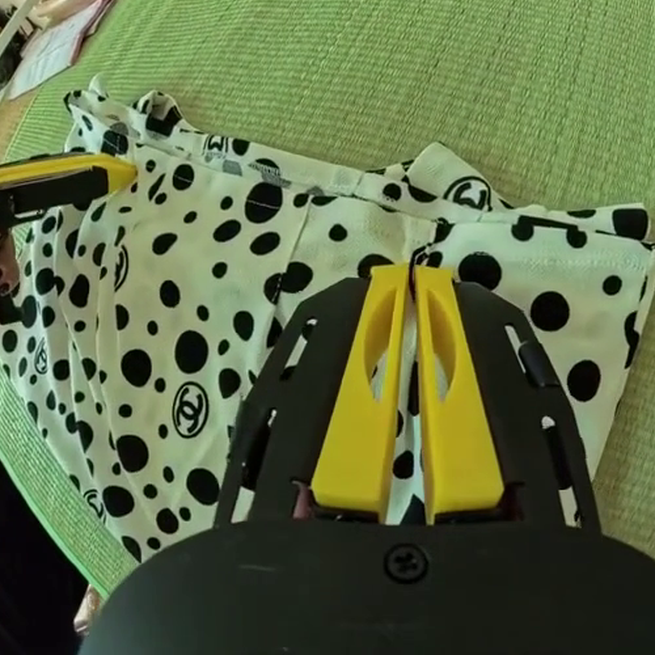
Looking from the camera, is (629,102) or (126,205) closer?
(629,102)

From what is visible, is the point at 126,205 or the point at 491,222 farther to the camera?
the point at 126,205

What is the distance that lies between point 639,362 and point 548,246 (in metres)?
0.089

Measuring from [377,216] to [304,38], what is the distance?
0.207m

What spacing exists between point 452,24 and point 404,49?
0.047m

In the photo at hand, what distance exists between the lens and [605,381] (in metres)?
0.156

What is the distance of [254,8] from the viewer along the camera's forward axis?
0.300 metres

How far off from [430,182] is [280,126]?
14.3 centimetres

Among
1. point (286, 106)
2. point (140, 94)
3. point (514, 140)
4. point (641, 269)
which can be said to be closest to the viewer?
point (641, 269)

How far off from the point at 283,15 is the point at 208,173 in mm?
188

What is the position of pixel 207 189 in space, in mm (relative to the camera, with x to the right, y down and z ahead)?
(-97, -104, 272)

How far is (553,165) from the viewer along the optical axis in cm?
18.6

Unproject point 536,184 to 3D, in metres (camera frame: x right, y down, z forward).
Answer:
(0.128, -0.088, 0.191)

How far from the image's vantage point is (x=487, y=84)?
0.674 feet

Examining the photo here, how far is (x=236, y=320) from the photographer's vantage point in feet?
0.813

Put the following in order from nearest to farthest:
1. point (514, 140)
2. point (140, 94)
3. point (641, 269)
1. point (641, 269)
2. point (514, 140)
3. point (140, 94)

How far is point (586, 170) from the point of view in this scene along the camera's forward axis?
17.7cm

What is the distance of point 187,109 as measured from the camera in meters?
0.316

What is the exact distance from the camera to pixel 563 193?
183 millimetres

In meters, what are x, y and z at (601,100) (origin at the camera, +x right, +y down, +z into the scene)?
(0.182, -0.154, 0.171)

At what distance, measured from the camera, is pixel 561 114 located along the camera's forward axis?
18.4cm

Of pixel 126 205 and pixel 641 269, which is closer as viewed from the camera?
pixel 641 269

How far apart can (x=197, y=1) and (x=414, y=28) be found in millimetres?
319
